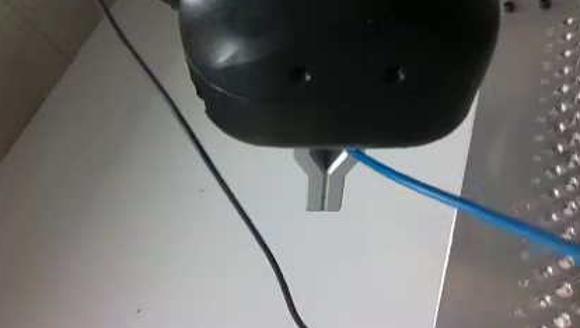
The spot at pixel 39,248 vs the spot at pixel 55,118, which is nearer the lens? The spot at pixel 39,248, by the look of it.
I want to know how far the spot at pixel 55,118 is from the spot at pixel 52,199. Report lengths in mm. About 230 millimetres, straight-line.
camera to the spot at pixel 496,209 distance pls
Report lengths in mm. 313 millimetres, roughly.
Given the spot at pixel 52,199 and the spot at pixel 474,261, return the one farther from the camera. The spot at pixel 52,199 is the more distant one.
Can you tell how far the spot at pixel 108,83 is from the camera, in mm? 904 millimetres or so.
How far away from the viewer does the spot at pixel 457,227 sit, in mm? Its depth is about 316 millimetres.
